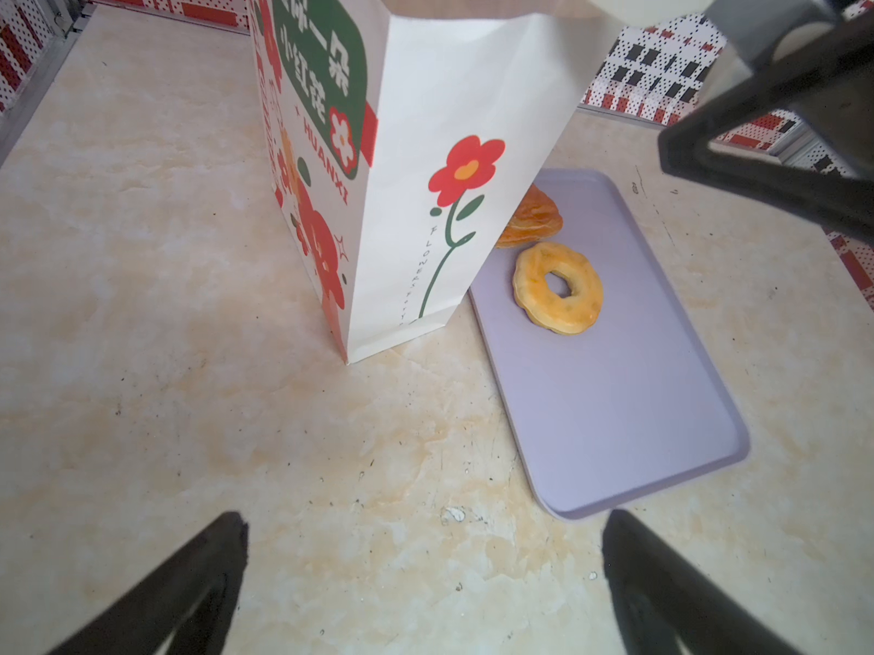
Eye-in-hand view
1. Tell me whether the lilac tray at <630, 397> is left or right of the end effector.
right
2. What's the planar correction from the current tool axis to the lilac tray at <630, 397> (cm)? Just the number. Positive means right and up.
[21.9, -15.1]
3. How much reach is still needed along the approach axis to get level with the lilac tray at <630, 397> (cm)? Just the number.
24.9
